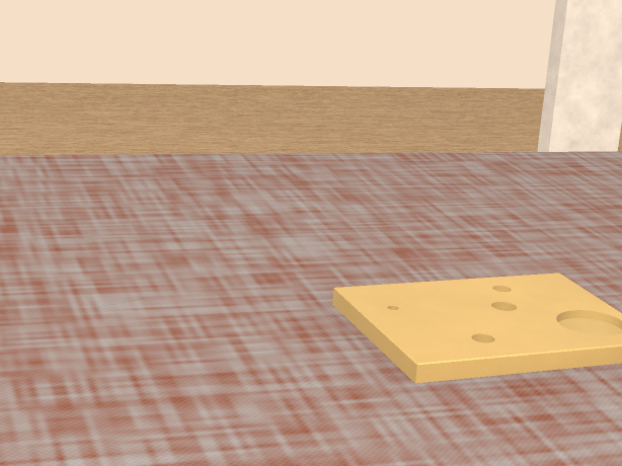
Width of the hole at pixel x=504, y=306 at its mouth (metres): 0.011 m
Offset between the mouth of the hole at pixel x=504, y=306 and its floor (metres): 0.004 m
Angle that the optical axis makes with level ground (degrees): 17°
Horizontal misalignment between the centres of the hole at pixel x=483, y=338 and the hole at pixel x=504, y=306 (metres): 0.043 m
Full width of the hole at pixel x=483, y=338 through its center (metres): 0.010 m
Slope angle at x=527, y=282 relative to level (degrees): 0°
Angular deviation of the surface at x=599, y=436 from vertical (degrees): 90°
